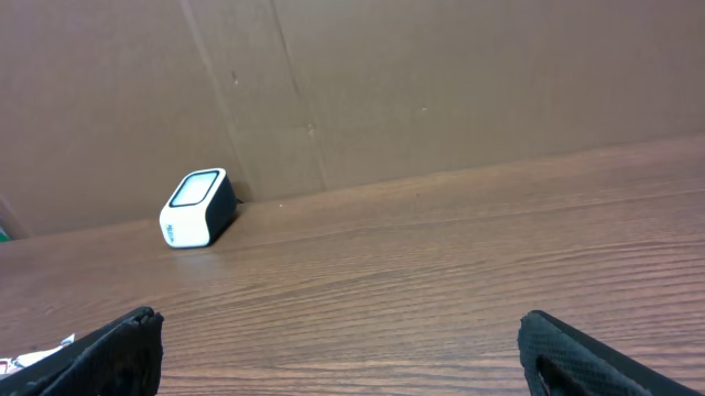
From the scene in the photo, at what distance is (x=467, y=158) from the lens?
60.5cm

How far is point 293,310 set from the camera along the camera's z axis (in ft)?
1.269

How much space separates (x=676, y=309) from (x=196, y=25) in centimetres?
68.4

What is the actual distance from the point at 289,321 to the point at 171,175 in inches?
18.60

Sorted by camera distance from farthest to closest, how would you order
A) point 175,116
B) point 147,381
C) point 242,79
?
1. point 175,116
2. point 242,79
3. point 147,381

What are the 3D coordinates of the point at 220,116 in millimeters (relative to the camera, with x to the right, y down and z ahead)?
(-227, -142, 630)

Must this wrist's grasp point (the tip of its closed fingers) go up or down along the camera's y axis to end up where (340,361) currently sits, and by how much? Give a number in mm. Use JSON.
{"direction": "down", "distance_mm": 110}

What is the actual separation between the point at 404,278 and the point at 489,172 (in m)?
0.281

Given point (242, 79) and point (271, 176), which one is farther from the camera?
point (271, 176)

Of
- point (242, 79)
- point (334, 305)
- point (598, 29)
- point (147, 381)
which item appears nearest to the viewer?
point (147, 381)

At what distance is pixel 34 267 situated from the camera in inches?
25.70

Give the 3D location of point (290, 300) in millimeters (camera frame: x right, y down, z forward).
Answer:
(-67, 118, 404)

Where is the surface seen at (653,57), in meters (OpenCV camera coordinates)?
(0.432, -0.197, 0.503)

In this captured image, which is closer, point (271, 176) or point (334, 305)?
point (334, 305)

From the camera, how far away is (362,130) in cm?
60.7

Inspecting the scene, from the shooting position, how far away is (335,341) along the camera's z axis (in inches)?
13.14

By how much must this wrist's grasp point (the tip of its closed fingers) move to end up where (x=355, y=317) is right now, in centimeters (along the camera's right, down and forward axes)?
(0.6, 8.7, 26.3)

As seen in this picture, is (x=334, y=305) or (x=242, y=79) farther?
(x=242, y=79)

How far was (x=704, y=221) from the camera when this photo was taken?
1.200ft

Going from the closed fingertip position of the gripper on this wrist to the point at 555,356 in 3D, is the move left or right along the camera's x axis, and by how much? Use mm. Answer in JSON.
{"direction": "right", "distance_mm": 47}

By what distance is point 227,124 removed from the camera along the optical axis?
63.6cm

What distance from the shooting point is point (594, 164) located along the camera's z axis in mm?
526

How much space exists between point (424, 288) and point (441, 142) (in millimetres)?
303

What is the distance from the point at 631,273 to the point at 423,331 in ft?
0.660

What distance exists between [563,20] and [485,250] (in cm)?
35.4

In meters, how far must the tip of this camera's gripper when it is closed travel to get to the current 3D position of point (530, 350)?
0.047

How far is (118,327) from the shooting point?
0.253ft
